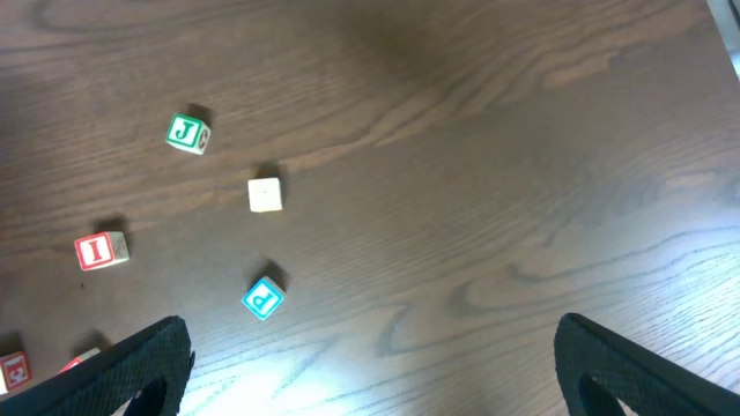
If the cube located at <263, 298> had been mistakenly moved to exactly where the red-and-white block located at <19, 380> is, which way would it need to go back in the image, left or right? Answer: right
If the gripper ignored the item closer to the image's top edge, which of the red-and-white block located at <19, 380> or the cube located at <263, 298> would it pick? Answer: the red-and-white block
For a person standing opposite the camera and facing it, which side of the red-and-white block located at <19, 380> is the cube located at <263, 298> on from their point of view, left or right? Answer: left
